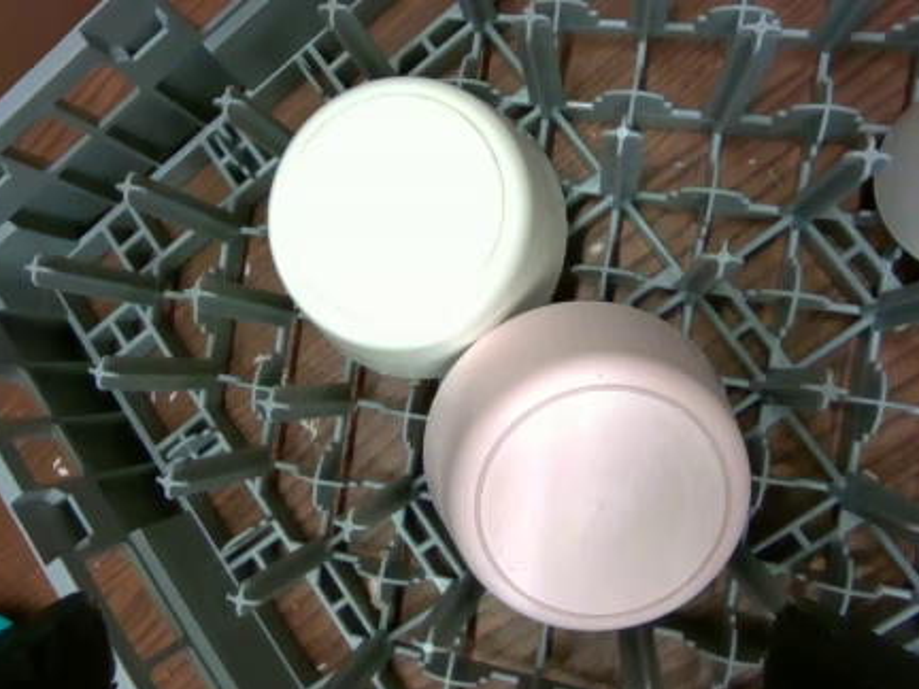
Robot, is the cup near [586, 466] under 3 inches from your finger tips? Write 1 for yes and 0 for no.
=> 0
Fingertips: closer than 20 inches to the grey dish rack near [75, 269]? Write 1 for yes and 0 for no.
=> 1
